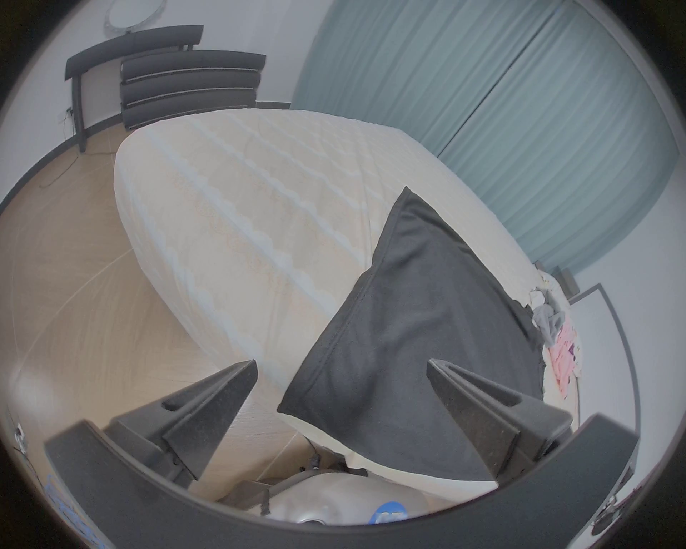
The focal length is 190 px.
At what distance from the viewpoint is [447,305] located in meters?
0.242

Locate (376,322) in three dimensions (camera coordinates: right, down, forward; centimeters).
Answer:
(3.4, 4.8, 17.8)

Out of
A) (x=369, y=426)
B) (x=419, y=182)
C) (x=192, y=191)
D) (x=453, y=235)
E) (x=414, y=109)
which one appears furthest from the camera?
(x=414, y=109)

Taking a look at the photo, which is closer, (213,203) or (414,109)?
(213,203)

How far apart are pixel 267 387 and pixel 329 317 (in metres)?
0.083

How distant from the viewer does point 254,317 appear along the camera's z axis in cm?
13.9

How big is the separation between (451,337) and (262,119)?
0.539 meters

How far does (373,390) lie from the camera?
144 mm

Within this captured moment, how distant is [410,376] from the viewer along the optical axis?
161 millimetres

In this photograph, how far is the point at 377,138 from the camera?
0.612 m

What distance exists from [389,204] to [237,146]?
0.901ft

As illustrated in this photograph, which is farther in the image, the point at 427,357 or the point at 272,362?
the point at 427,357

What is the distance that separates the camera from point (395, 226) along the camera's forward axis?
28.5 centimetres

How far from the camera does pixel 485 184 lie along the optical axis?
1.171 metres

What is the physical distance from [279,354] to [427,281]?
0.692ft

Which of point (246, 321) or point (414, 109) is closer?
point (246, 321)

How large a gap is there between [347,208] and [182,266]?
21.4cm

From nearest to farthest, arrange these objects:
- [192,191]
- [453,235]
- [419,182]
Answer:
[192,191] < [453,235] < [419,182]

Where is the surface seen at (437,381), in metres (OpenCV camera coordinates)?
(0.049, 0.056, 0.081)

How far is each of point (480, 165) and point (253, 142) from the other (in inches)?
64.49

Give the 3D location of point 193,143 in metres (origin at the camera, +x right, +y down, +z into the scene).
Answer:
(-0.224, -0.196, 0.194)

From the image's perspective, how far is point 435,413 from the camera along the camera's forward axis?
15.1cm

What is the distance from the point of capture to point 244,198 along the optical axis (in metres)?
0.186
